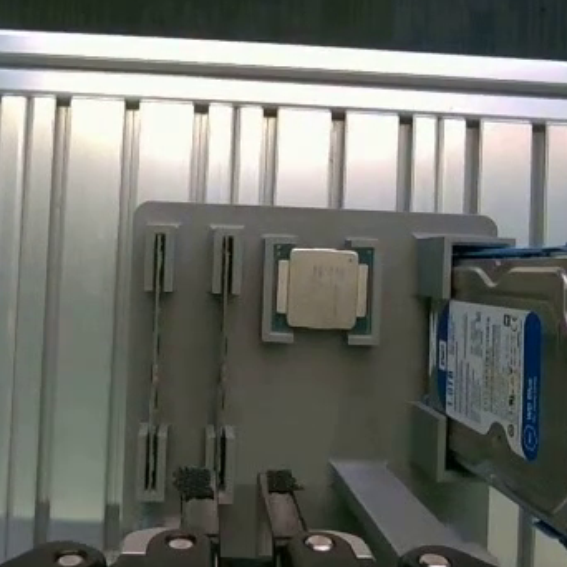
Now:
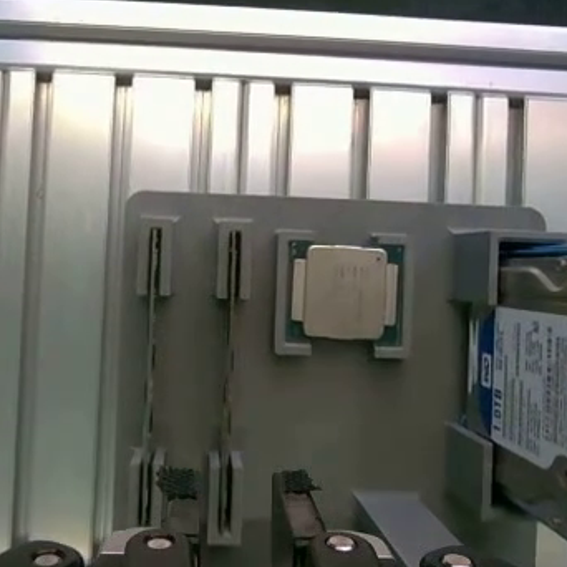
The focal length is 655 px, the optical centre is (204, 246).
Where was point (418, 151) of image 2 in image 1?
[388, 165]
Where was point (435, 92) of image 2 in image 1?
[402, 114]
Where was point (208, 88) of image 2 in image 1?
[205, 111]
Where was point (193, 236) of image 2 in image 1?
[192, 240]
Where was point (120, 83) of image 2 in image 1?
[129, 107]
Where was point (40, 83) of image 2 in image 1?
[60, 107]
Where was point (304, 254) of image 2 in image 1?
[287, 256]
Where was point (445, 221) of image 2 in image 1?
[409, 227]
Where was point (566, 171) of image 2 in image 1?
[516, 182]
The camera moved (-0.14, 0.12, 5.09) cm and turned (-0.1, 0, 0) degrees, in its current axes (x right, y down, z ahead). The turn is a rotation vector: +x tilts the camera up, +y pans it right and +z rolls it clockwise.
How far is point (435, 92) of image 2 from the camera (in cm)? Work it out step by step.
In image 1: (402, 114)
Lens distortion: small
Corrected for the turn = (402, 114) rotated by (0.1, 0, 0) degrees = (402, 113)
Parallax in x = 402 − 435 = -33 px
Pixels from centre = 402 − 204 = 198 px
Depth = (focal length × move right − pixels from centre × move ahead) / parallax = (655 × (-0.14) − 198 × 5.09) / (-33) = (-91.7 − 1007.82) / (-33) = -1099.52 / (-33) = 33.3 cm
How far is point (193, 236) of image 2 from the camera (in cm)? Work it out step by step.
In image 1: (192, 240)
Lens distortion: small
Corrected for the turn = (192, 240) rotated by (0.1, 0, 0) degrees = (192, 239)
Parallax in y = 239 − 236 = 3 px, too small to triangulate
Depth ≈ 31.7 cm
